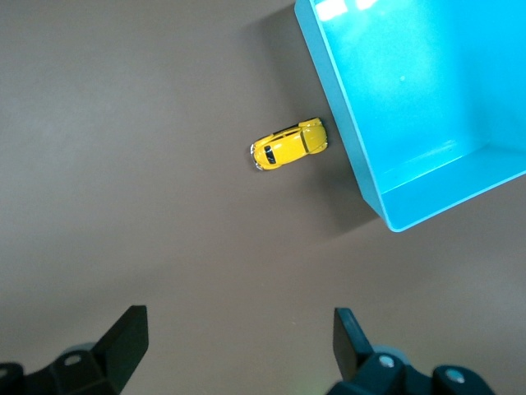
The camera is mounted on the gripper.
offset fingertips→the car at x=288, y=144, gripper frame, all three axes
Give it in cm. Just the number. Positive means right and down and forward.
[+4.5, -10.2, +28.7]

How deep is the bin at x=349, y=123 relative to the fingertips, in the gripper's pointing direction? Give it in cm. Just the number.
23.5

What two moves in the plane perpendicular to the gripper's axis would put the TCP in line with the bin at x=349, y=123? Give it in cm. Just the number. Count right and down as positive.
[+11.5, -12.4]

